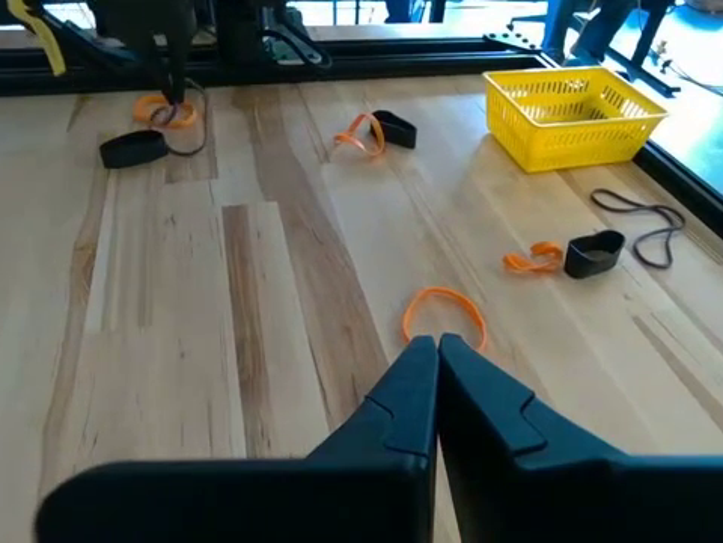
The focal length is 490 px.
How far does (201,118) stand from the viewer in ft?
1.641

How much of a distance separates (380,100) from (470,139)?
0.119 m

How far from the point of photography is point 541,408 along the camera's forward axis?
0.227ft

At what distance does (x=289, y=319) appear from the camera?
321 mm

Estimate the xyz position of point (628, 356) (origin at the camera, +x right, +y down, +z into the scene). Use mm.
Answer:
(175, 56, 308)

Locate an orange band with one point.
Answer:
(442, 308)

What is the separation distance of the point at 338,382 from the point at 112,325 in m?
0.146

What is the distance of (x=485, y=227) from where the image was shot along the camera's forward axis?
0.398 metres

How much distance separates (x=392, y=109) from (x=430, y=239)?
21.6cm

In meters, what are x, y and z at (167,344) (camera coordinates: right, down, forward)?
(-0.116, 0.044, 0.304)

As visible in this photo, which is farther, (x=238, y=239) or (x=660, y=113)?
(x=660, y=113)

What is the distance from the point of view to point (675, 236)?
1.313 feet

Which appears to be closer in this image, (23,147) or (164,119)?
(23,147)

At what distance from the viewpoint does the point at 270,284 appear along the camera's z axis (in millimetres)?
343

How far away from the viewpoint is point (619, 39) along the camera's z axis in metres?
3.030

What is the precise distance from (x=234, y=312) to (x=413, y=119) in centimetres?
30.7

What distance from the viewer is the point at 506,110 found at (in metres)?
0.455

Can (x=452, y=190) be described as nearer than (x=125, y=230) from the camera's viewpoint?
No
